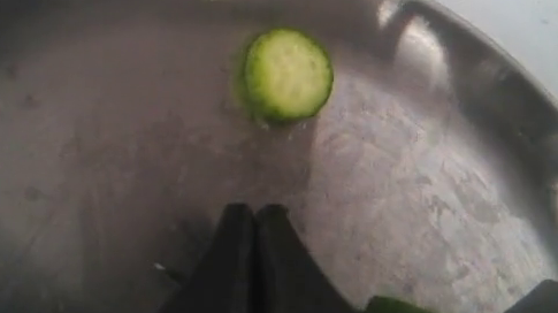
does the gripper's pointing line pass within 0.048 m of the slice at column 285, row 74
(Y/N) Y
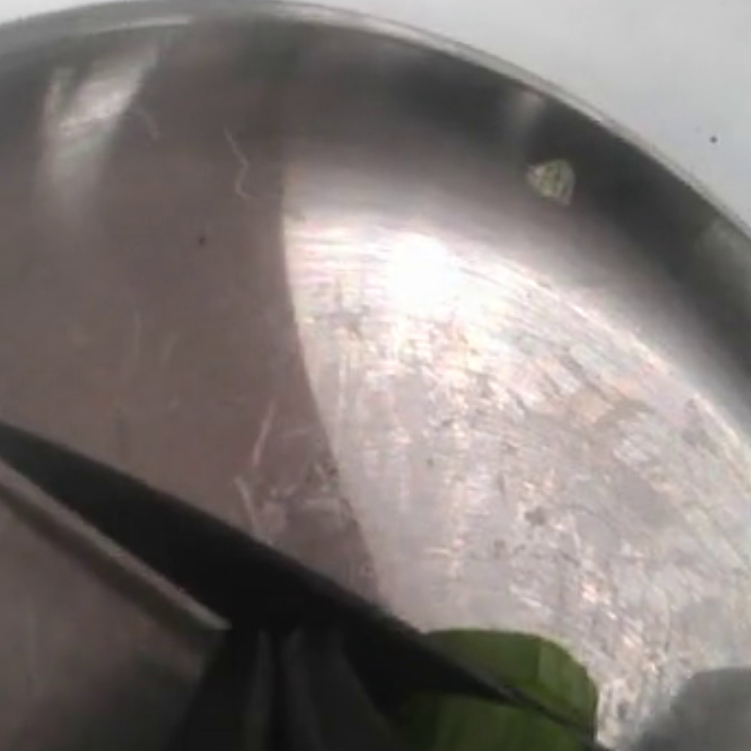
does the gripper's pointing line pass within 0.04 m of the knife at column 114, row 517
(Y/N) Y
